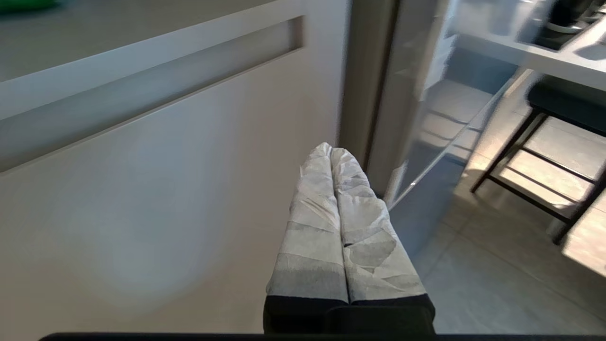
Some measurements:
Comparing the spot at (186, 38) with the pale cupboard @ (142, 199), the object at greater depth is the pale cupboard @ (142, 199).
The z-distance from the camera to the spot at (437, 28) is 29.9 centimeters.
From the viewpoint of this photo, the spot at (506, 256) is 128.6 centimeters away.
